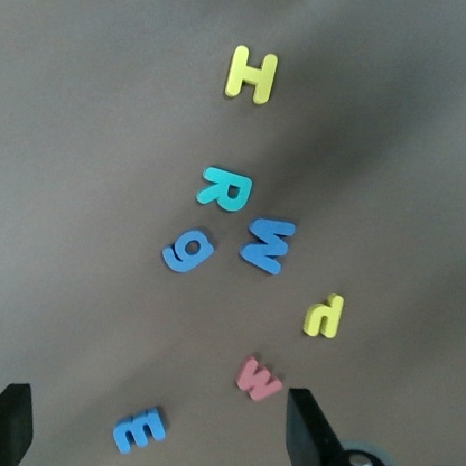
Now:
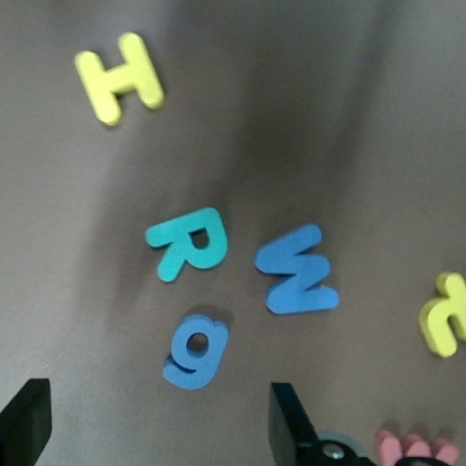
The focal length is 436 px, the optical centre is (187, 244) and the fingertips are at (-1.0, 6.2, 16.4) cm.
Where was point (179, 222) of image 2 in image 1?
[229, 175]
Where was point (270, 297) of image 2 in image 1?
[246, 247]
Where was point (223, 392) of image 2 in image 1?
[186, 283]
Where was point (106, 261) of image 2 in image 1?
[172, 169]
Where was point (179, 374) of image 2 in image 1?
[172, 257]
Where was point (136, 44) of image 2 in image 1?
[272, 62]
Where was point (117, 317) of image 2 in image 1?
[159, 202]
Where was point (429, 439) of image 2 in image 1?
[270, 374]
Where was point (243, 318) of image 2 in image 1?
[223, 250]
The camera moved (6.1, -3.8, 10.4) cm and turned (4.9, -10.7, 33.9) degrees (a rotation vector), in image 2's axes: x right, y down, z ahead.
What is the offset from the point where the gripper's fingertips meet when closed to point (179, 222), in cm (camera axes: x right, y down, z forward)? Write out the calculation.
In image 1: (229, 175)
Lens distortion: small
Without the rotation = (229, 175) rotated by (-4.9, 10.7, -33.9) degrees = (272, 174)
Parallax in x = 272 - 179 = 93 px
Pixels from centre = 272 - 187 = 85 px
Depth = (focal length * move right - pixels from centre * move ahead) / parallax = (436 * 6.1 - 85 * 10.4) / 93 = (2659.6 - 884) / 93 = 1775.6 / 93 = 19.1 cm
Right of the camera = (x - centre x) * depth / focal length = (179 - 187) * 19.1 / 436 = -0.4 cm
Down from the camera = (y - centre y) * depth / focal length = (222 - 244) * 19.1 / 436 = -1.0 cm
Offset = (right, down, depth) - fingertips = (-0.4, -1.0, 19.1) - (-1.0, 6.2, 16.4) = (0.6, -7.2, 2.7) cm
Between the fingers? no
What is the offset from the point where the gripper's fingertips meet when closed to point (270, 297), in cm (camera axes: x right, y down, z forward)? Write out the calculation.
In image 1: (246, 247)
Lens distortion: small
Without the rotation = (246, 247) rotated by (-4.9, 10.7, -33.9) degrees = (329, 224)
Parallax in y = 224 - 297 = -73 px
Pixels from centre = 224 - 244 = -20 px
Depth = (focal length * move down - pixels from centre * move ahead) / parallax = (436 * (-3.8) - (-20) * 10.4) / (-73) = (-1656.8 - (-208)) / (-73) = -1448.8 / (-73) = 19.8 cm
Right of the camera = (x - centre x) * depth / focal length = (270 - 187) * 19.8 / 436 = 3.8 cm
Down from the camera = (y - centre y) * depth / focal length = (297 - 244) * 19.8 / 436 = 2.4 cm
Offset = (right, down, depth) - fingertips = (3.8, 2.4, 19.8) - (-1.0, 6.2, 16.4) = (4.8, -3.8, 3.4) cm
Between the fingers? no
